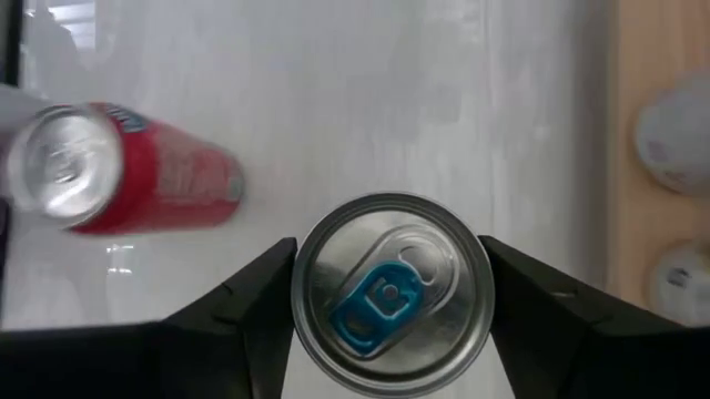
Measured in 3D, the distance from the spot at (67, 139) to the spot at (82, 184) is two centimetres.
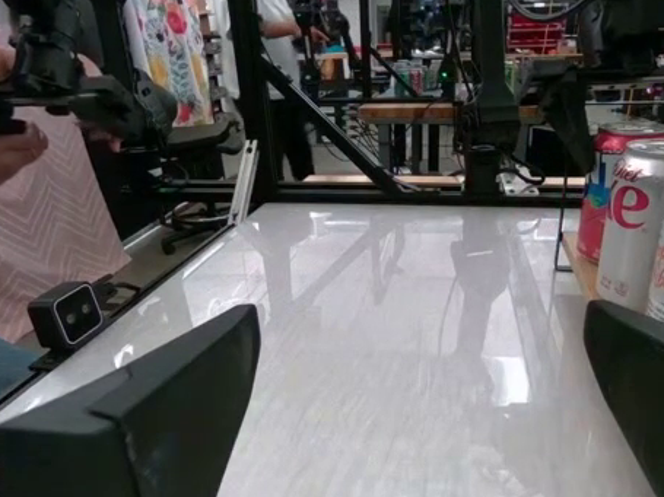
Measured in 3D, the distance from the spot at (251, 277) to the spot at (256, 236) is thirteen centimetres.
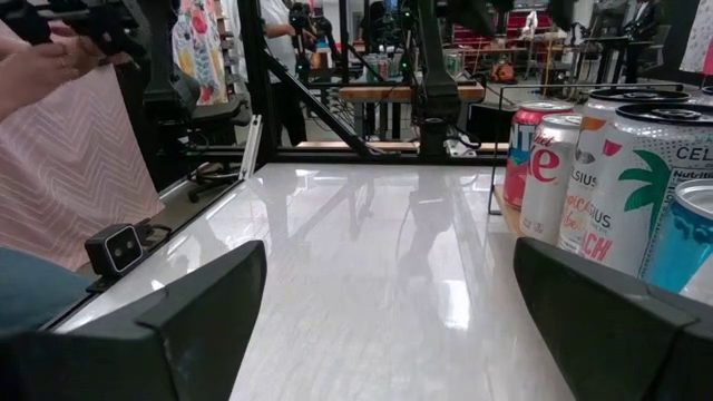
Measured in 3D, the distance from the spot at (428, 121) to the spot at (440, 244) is thirty-five centimetres.
